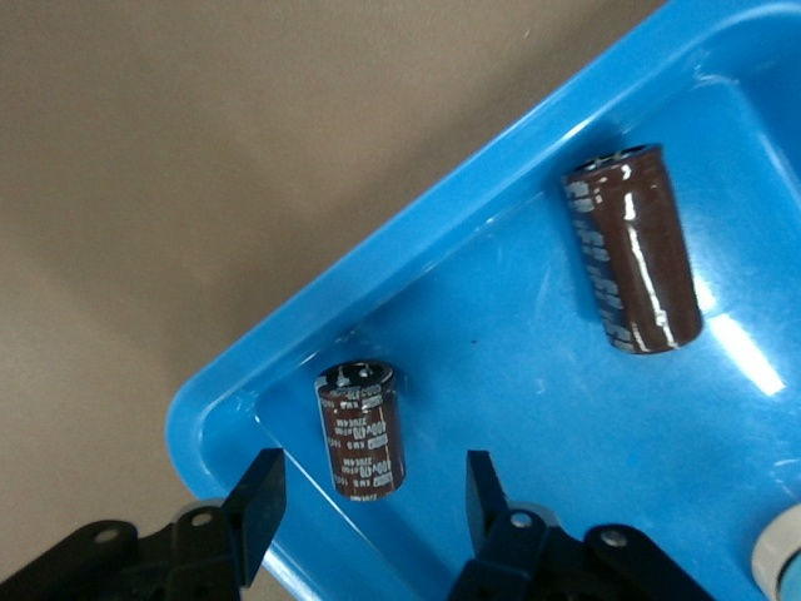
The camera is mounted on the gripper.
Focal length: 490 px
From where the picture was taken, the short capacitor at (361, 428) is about 17.3 centimeters away.
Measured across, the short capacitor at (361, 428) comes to 2.8 centimeters.
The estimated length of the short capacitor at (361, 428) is 5.2 centimeters.
